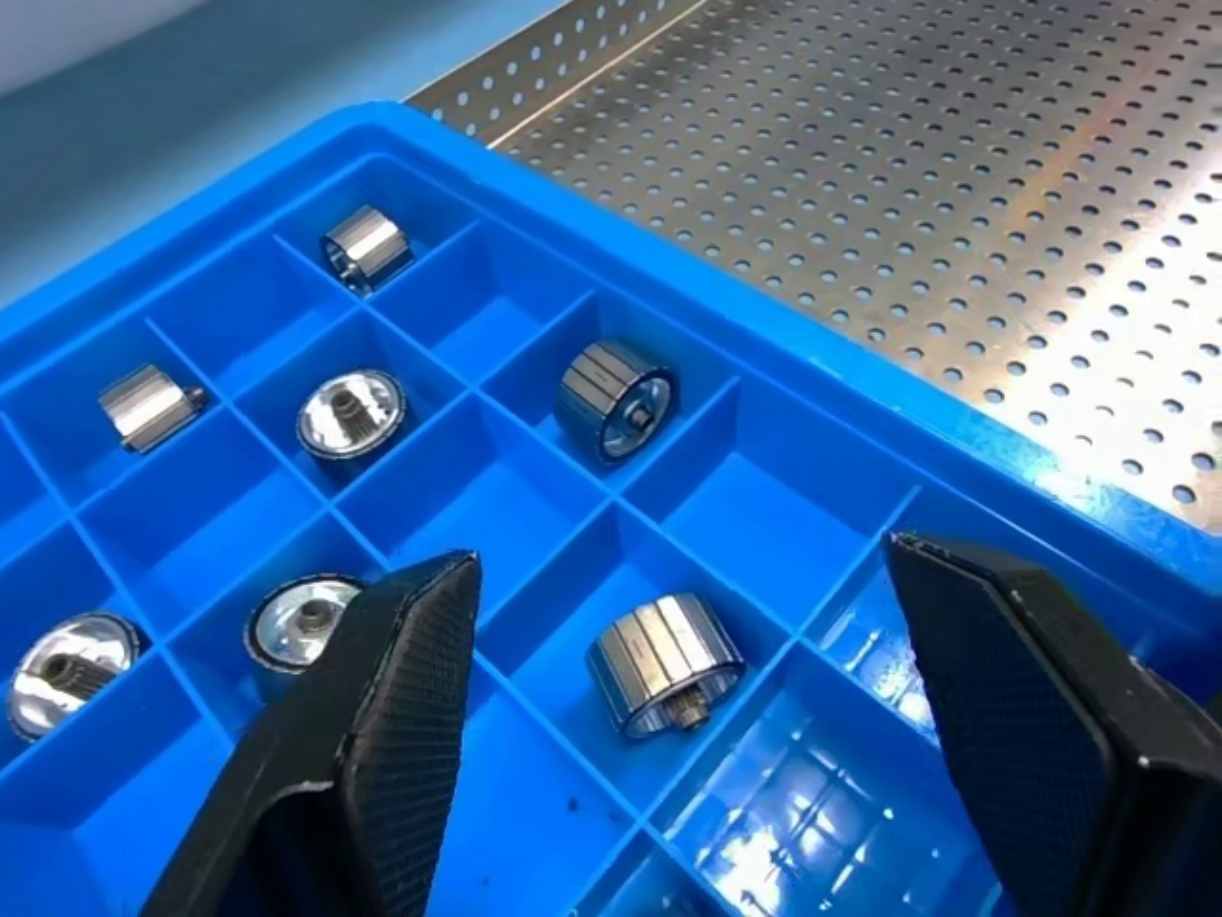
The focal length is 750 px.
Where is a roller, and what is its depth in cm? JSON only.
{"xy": [663, 661], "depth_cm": 17.2}
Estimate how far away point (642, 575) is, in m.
0.21
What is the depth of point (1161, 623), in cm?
15.4
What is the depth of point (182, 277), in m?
0.25
